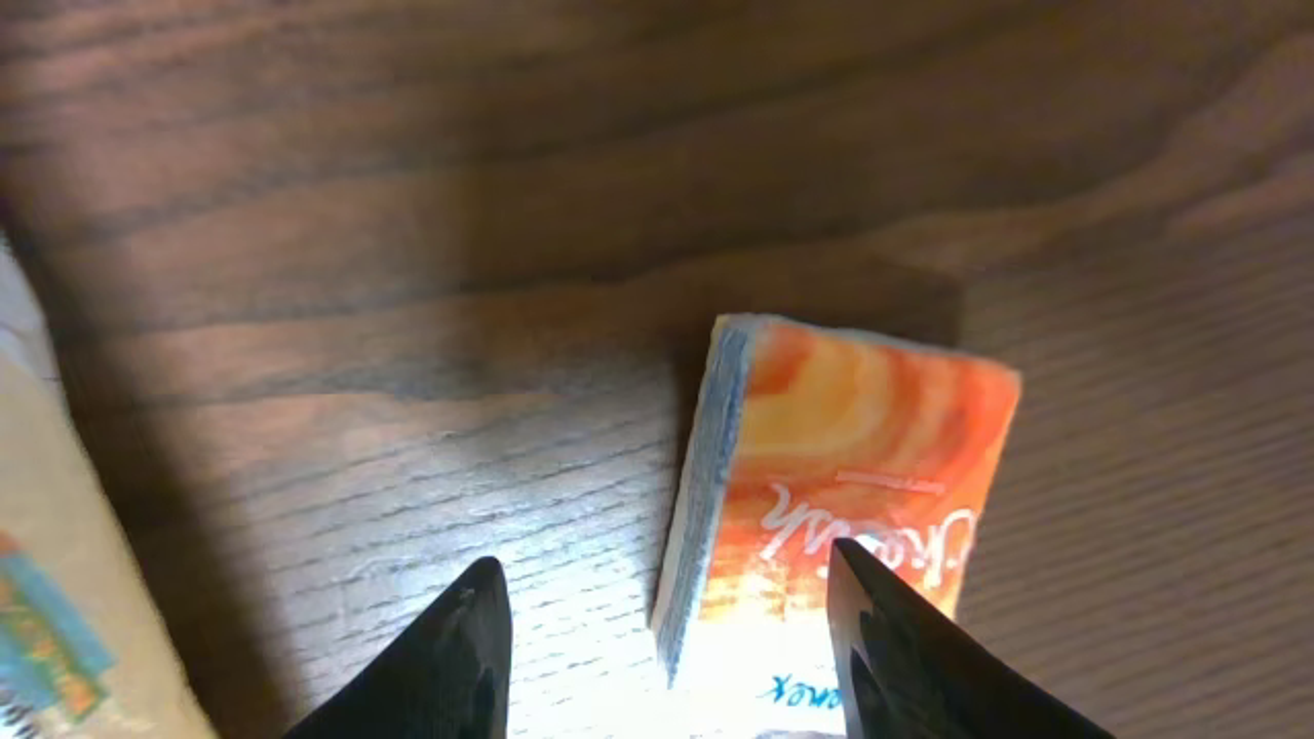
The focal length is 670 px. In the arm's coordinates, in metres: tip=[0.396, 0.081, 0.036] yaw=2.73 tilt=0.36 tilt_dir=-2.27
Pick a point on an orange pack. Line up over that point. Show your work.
Orange pack: at (851, 423)
Where the gripper would land: (628, 515)
Offset right in the picture ≈ 0.034 m
Offset up in the picture ≈ 0.024 m
Picture right, in the arm's axes = (cos(yaw), sin(yaw)) = (cos(2.73), sin(2.73)) = (-0.916, 0.400)
Picture up, in the arm's axes = (-sin(yaw), cos(yaw)) = (-0.400, -0.916)
Move = offset right * picture right + offset up * picture up = 0.034 * (-0.916, 0.400) + 0.024 * (-0.400, -0.916) = (-0.041, -0.008) m
New position = tip + move = (0.396, 0.081) + (-0.041, -0.008) = (0.355, 0.073) m
Length of the move = sqrt((-0.041)^2 + (-0.008)^2) = 0.042 m
Lined up before the move (within 0.02 m)? 0.042 >= 0.02, so no
